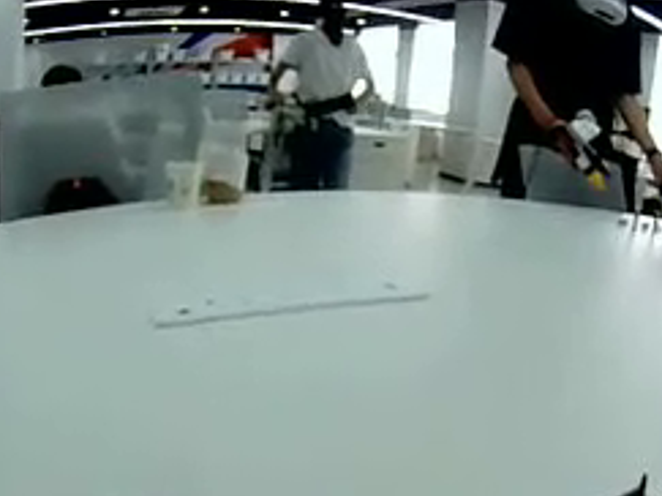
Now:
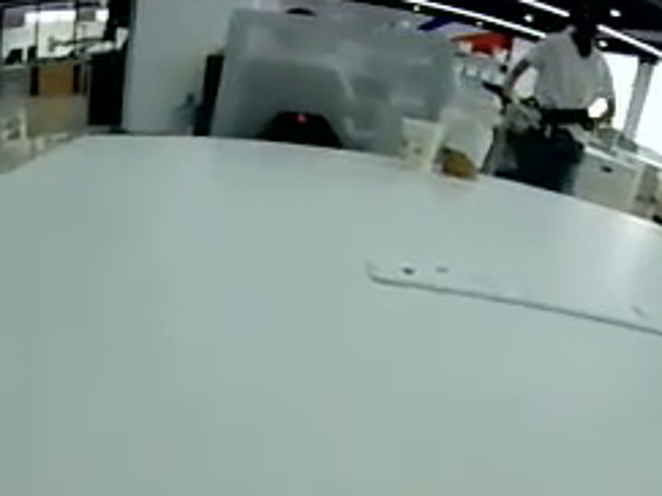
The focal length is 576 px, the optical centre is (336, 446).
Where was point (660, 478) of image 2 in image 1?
[409, 416]
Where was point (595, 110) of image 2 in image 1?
[356, 92]
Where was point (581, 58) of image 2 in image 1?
[335, 47]
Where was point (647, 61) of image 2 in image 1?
[407, 27]
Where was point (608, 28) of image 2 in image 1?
[364, 5]
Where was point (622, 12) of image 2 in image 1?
out of view
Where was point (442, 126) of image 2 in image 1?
[202, 162]
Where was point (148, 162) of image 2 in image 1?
out of view
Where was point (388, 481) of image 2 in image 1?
[192, 475]
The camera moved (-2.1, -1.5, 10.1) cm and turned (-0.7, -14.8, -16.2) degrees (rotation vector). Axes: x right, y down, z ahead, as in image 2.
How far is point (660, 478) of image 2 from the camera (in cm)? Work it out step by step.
In image 1: (409, 416)
Lens distortion: too large to triangulate
Depth by eye ≈ 28.8 cm
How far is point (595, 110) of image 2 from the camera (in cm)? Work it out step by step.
In image 1: (356, 92)
Lens distortion: too large to triangulate
Depth by eye ≈ 224.1 cm
